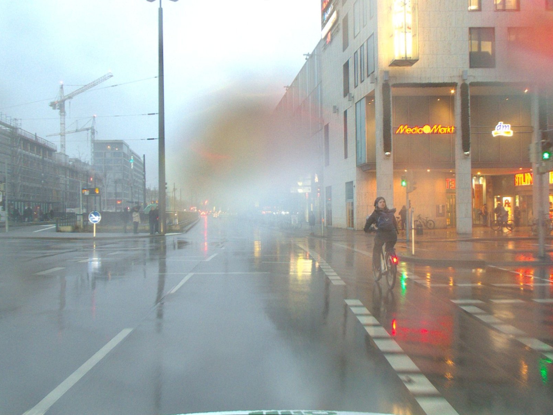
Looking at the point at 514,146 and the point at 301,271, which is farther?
the point at 301,271

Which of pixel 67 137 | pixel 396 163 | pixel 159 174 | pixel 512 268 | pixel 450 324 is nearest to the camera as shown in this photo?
pixel 450 324

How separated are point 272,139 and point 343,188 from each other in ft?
23.6

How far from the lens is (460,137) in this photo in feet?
118

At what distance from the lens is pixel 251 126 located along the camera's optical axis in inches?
1851

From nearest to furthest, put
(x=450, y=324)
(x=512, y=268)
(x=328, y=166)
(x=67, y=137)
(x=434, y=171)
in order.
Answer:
(x=450, y=324) → (x=512, y=268) → (x=67, y=137) → (x=434, y=171) → (x=328, y=166)

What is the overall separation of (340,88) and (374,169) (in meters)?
8.73

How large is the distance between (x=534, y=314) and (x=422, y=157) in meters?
32.5

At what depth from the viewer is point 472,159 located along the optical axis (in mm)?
35987

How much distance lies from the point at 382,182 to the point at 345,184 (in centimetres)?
930

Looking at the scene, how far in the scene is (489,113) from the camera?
131 ft

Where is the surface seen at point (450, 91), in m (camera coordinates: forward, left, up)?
(38.45, -11.91, 7.58)

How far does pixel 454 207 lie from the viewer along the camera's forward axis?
44123 millimetres

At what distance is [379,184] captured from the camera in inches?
1434

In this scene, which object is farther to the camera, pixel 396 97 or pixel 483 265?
pixel 396 97

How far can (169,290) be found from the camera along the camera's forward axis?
10.1 metres

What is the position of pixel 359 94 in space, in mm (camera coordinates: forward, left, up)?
(40581, -6059, 7771)

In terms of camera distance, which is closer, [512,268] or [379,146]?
[512,268]

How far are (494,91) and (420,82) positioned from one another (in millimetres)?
6304

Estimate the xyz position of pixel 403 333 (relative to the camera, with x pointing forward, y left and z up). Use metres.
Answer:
(10.21, -2.31, -2.18)

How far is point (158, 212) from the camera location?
37.4 meters

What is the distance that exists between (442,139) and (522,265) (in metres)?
26.8

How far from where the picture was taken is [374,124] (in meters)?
39.5
